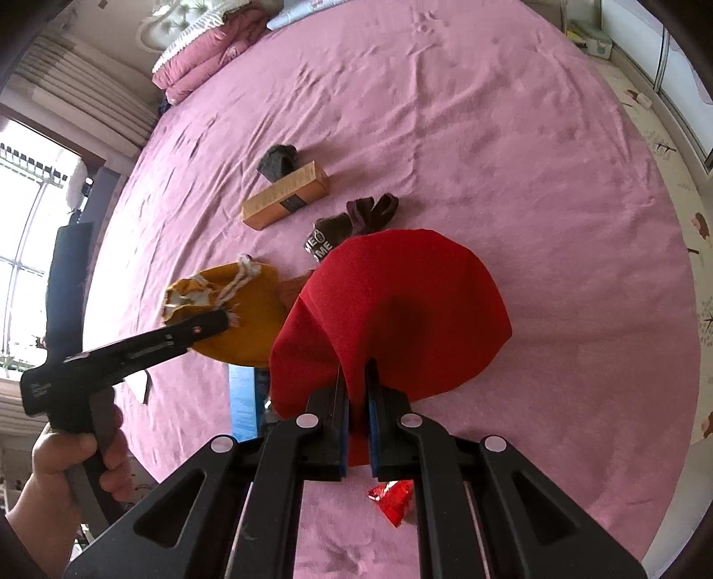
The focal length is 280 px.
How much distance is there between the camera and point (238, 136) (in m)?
0.48

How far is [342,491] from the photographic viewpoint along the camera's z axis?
232 mm

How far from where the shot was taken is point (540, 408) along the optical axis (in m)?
0.18

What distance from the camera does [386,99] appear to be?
1.070 ft

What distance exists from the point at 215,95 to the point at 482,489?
120.1cm

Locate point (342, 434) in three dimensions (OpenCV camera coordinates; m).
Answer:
(-0.004, 0.040, 0.074)

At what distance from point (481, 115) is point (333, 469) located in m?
0.38

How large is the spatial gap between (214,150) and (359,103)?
38.4 centimetres

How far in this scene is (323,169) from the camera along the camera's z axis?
0.34 meters

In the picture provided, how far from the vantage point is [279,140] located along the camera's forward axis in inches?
16.02

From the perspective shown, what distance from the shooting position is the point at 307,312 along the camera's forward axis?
12.1cm

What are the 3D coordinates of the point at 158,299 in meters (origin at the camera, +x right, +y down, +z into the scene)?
(-0.404, 0.000, 0.460)

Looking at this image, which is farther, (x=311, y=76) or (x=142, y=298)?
(x=142, y=298)

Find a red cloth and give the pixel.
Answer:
(397,312)

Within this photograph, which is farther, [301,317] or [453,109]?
[453,109]

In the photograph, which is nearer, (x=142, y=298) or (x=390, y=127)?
(x=390, y=127)

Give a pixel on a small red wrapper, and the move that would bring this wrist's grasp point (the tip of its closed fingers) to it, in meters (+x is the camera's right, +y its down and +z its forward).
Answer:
[392, 501], offset (0.032, 0.140, 0.060)

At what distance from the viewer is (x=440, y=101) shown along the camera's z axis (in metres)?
0.29

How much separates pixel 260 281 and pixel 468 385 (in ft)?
0.66
